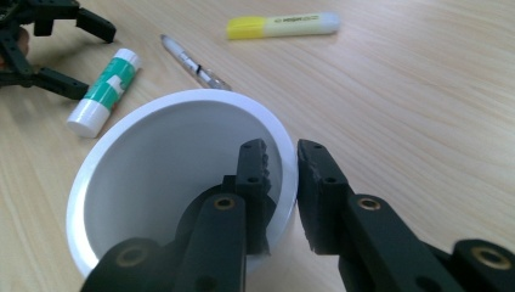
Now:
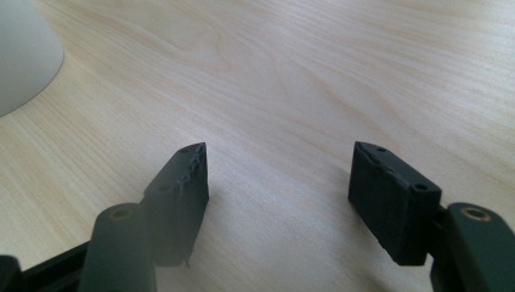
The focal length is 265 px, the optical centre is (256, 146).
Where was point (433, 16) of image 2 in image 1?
out of view
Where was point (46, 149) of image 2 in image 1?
out of view
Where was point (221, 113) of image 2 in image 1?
out of view
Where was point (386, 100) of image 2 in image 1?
out of view
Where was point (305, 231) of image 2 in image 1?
out of view
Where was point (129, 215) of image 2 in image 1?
on the gripper
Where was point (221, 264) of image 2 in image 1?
out of view
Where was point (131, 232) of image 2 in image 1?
on the gripper
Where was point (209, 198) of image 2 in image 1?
out of view
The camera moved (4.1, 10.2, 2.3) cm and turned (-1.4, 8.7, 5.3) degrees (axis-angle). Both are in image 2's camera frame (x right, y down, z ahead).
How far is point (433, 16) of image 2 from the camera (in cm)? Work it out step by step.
In image 1: out of view, so can't triangulate
Estimated depth ≈ 16.2 cm
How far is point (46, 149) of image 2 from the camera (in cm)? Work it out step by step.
In image 1: out of view, so can't triangulate
Estimated depth ≈ 12.4 cm
